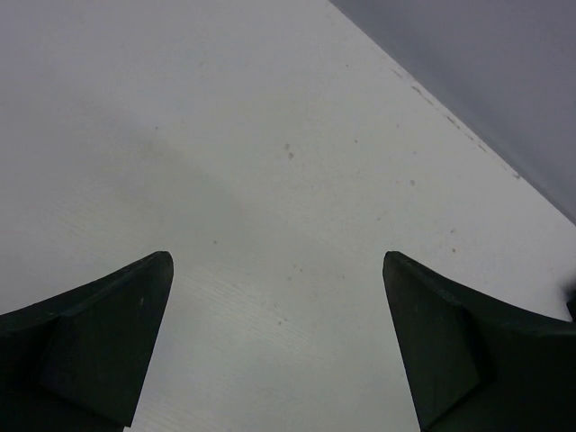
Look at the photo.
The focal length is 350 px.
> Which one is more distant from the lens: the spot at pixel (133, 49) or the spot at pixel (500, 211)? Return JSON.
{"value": "spot at pixel (500, 211)"}
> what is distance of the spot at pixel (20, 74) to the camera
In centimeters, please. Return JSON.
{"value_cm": 29.8}
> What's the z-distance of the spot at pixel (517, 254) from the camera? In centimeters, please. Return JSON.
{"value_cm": 54.9}
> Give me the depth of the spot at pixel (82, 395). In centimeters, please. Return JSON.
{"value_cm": 9.4}
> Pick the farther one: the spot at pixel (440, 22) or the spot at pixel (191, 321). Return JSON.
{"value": "spot at pixel (440, 22)"}
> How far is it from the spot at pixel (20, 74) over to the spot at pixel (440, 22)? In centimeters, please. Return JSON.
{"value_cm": 48.7}
